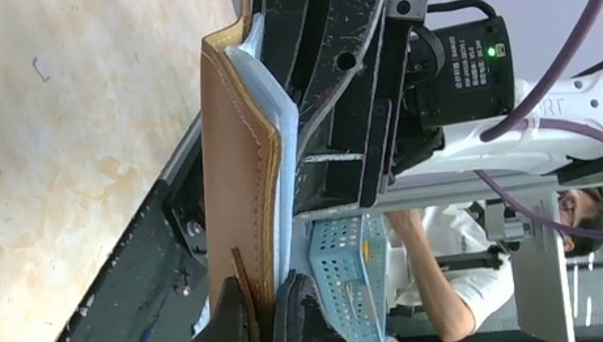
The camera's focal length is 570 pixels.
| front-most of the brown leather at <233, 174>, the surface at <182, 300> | brown leather at <233, 174> |
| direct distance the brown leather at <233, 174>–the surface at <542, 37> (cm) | 70.7 |
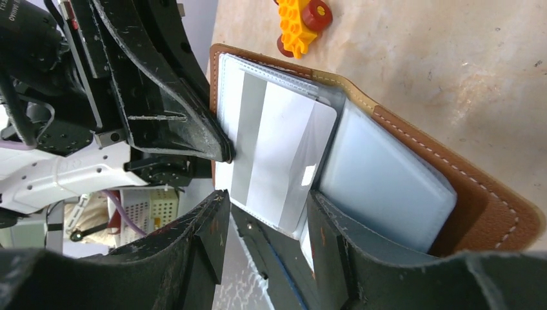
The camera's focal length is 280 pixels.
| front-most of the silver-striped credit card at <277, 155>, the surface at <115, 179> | silver-striped credit card at <277, 155> |
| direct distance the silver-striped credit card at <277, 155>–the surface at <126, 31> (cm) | 11.7 |
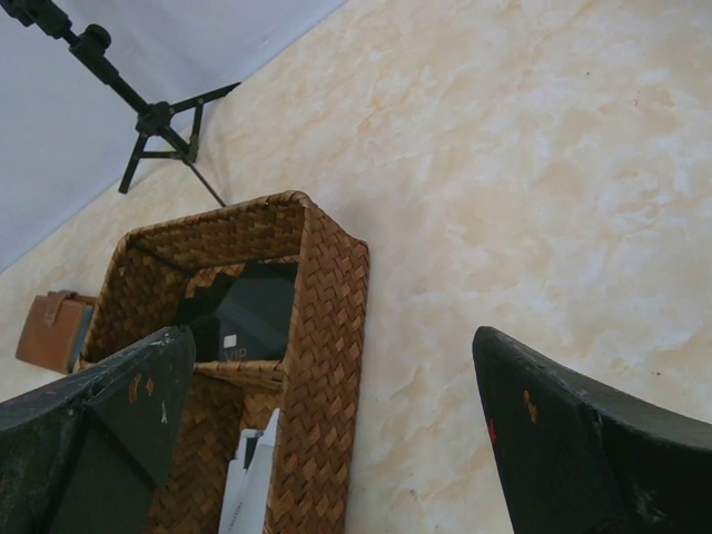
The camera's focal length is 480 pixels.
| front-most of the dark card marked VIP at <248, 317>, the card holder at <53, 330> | dark card marked VIP |
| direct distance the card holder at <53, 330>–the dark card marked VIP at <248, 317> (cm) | 25.1 |
